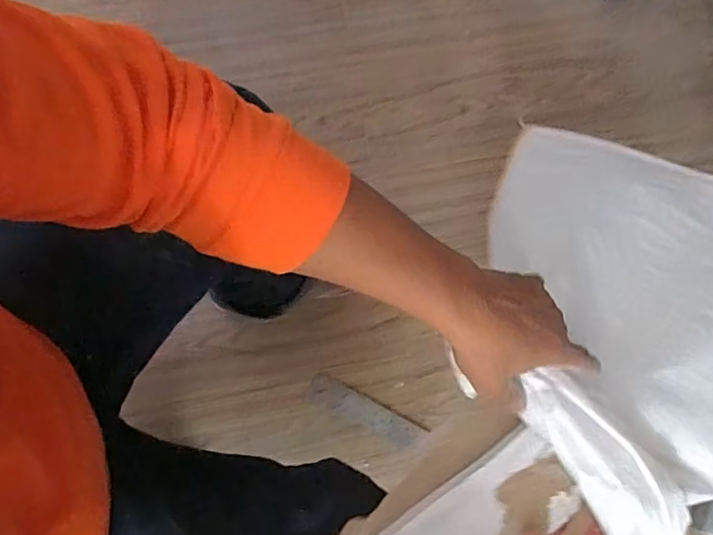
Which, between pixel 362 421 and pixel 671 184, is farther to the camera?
pixel 362 421

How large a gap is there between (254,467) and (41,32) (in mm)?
432

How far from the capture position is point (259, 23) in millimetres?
966

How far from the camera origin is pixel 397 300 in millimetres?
377

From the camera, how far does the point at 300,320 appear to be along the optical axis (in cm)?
82.8

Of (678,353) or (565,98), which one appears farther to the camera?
(565,98)

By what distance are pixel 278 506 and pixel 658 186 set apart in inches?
20.81

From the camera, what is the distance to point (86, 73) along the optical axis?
0.828ft

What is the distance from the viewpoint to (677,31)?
90.1 centimetres

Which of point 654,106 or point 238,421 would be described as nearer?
point 238,421

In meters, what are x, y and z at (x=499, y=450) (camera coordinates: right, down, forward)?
(0.126, 0.161, 0.480)

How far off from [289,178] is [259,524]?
0.36m

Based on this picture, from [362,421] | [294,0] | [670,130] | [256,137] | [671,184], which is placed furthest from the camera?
[294,0]

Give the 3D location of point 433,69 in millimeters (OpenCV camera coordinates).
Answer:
(129, -332, 921)

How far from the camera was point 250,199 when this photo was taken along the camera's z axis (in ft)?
1.02

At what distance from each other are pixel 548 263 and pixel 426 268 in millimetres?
240

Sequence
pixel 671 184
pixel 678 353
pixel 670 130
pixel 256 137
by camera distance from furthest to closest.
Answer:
pixel 670 130, pixel 671 184, pixel 678 353, pixel 256 137

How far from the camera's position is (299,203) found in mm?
320

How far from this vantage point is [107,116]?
261 mm

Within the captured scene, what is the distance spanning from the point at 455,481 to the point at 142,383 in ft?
1.69

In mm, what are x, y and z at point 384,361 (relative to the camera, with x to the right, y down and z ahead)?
(41, 140, 819)

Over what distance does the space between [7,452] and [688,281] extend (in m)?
0.58

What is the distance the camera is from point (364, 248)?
13.78 inches
